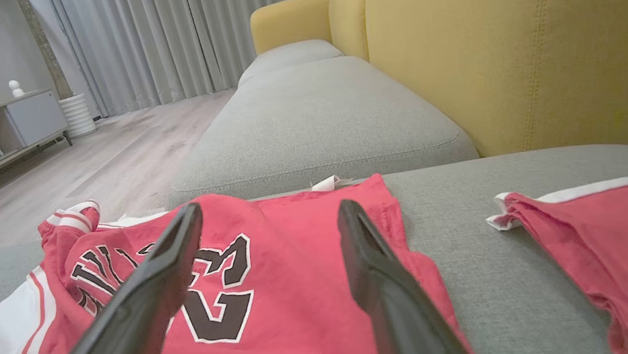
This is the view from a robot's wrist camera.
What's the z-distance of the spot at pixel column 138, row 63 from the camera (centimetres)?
328.8 cm
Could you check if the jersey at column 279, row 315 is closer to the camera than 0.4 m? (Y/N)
Y
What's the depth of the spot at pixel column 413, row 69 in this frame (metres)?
0.914 m
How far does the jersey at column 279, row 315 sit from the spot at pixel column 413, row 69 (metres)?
0.831 m
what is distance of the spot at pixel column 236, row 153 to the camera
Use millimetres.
625 mm
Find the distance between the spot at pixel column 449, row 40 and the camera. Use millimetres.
683 mm
